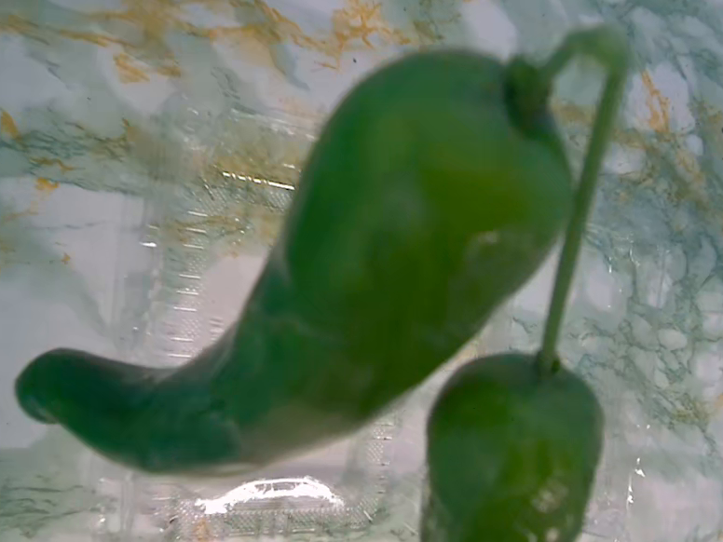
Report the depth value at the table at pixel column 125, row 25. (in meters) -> About 0.249 m
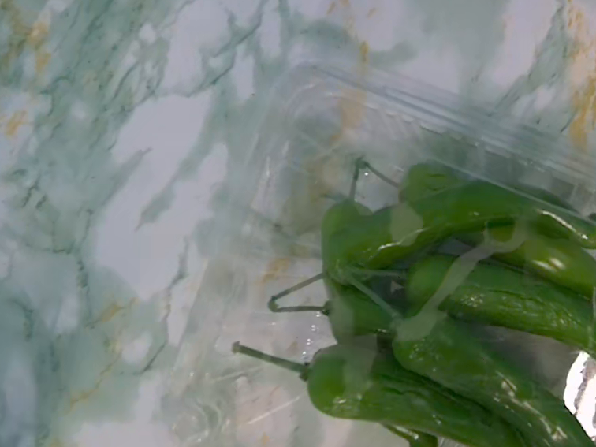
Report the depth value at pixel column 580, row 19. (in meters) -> About 0.199 m
